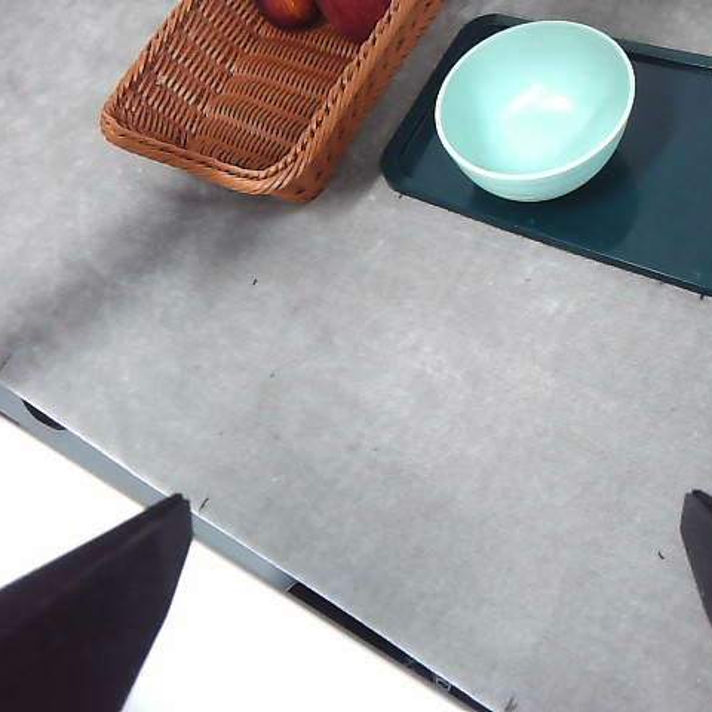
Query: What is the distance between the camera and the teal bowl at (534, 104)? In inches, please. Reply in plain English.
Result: From the viewpoint of this photo, the teal bowl at (534, 104) is 18.0 in away.
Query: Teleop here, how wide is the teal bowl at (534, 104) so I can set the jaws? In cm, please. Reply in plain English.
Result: The teal bowl at (534, 104) measures 12.4 cm across.
